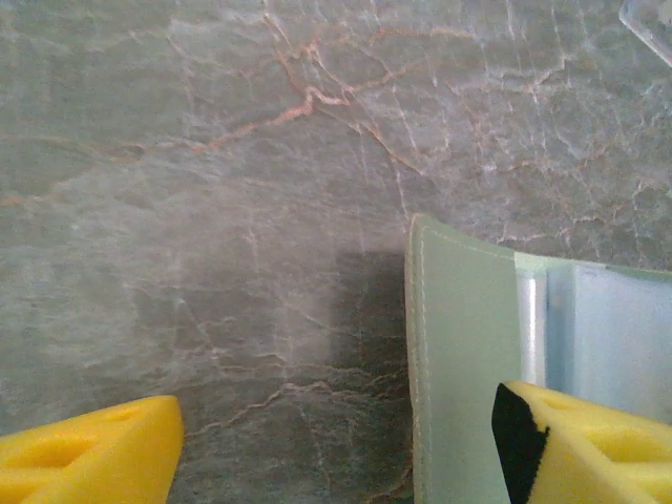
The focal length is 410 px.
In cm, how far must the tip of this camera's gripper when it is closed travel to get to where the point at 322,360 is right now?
2.9

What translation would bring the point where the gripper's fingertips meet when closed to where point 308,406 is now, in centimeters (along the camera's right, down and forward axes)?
(-0.8, 1.0, 2.6)

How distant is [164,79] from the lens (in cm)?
12.1

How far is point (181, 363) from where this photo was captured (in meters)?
0.112

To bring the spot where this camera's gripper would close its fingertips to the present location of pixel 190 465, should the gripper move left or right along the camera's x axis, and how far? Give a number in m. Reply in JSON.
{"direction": "left", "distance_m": 0.039}

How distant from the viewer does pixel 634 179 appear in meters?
0.163

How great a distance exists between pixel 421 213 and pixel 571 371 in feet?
0.244

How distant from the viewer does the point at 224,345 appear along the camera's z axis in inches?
4.56

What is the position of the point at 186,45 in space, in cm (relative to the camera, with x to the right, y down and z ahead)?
(-4.4, -6.3, 12.4)

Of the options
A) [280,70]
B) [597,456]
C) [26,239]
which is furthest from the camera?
[280,70]

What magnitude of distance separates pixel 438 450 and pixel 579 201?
10.9 cm

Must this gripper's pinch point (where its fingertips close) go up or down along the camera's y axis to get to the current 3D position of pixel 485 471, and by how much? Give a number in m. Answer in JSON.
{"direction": "down", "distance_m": 0.028}

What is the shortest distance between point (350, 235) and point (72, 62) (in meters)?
0.094

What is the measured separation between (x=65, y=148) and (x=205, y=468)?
9.5 cm

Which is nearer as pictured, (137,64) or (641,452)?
(641,452)

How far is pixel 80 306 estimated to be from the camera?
0.108m

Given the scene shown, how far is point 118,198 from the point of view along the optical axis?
4.48 inches

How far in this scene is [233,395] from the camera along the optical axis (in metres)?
0.115

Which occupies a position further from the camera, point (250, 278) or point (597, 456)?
point (250, 278)

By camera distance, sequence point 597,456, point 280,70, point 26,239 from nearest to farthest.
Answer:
point 597,456
point 26,239
point 280,70

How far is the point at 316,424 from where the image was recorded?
0.391 ft

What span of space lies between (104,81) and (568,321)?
0.166 metres

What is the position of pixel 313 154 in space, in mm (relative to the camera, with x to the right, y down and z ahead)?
(-5, -31, 130)

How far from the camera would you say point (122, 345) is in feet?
0.358

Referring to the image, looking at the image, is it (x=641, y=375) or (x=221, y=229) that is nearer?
(x=221, y=229)

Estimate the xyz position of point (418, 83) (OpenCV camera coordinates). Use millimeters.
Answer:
(31, -59, 144)

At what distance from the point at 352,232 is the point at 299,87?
49 mm
